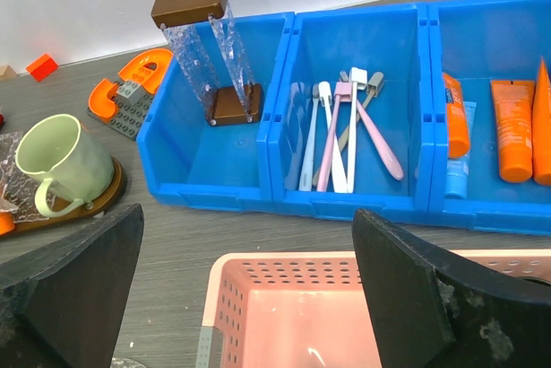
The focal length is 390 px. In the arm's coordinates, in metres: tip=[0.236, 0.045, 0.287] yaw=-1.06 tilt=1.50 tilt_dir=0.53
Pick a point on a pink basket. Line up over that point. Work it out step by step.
Pink basket: pixel (285, 334)
Going straight down, the gripper lands at: (323, 351)
Error right in the picture ≈ -0.036 m
Error up in the picture ≈ 0.018 m
Picture right, in the arm's axes = (cos(yaw), sin(yaw)) = (cos(-1.06), sin(-1.06)) = (0.489, -0.872)
Picture up, in the arm's axes = (-sin(yaw), cos(yaw)) = (0.872, 0.489)
Move = error right × picture right + error up × picture up = -0.036 × (0.489, -0.872) + 0.018 × (0.872, 0.489) = (-0.002, 0.040) m
New position = tip + move = (0.236, 0.045) + (-0.002, 0.040) = (0.234, 0.085) m
Distance to move = √((-0.002)² + 0.040²) = 0.040 m
Lined up already (within 0.02 m)? 0.040 ≥ 0.02, so no
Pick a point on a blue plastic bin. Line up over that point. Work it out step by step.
Blue plastic bin: pixel (494, 35)
Going straight down, the gripper lands at: (323, 351)
Error right in the picture ≈ 0.236 m
Error up in the picture ≈ 0.310 m
Picture right, in the arm's axes = (cos(yaw), sin(yaw)) = (cos(-1.06), sin(-1.06)) = (0.489, -0.872)
Picture up, in the arm's axes = (-sin(yaw), cos(yaw)) = (0.872, 0.489)
Move = error right × picture right + error up × picture up = 0.236 × (0.489, -0.872) + 0.310 × (0.872, 0.489) = (0.386, -0.054) m
New position = tip + move = (0.236, 0.045) + (0.386, -0.054) = (0.622, -0.009) m
Distance to move = √(0.386² + (-0.054)²) = 0.390 m
Lined up already (within 0.02 m)? 0.390 ≥ 0.02, so no
